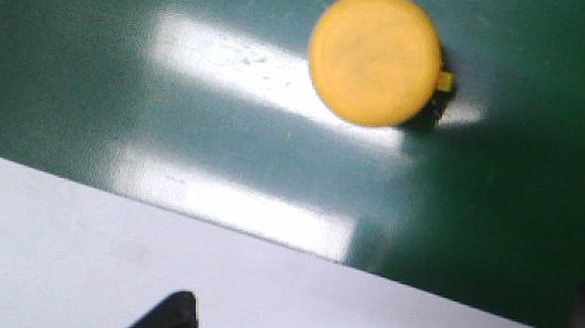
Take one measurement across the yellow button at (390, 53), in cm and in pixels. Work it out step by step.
Real size: about 3.5 cm
Edge pixels: (312, 80), (438, 37)
Size in the image = sqrt((438 - 312)^2 + (80 - 37)^2) = 133 px
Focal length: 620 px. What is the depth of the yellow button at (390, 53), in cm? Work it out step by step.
Distance = focal length * real size / size in the image = 620 * 3.5 / 133 = 16.3 cm
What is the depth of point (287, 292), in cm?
32.5
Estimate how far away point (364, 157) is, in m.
0.246
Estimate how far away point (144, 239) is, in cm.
33.3
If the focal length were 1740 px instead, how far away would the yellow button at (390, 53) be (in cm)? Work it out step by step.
Distance = focal length * real size / size in the image = 1740 * 3.5 / 133 = 45.8 cm
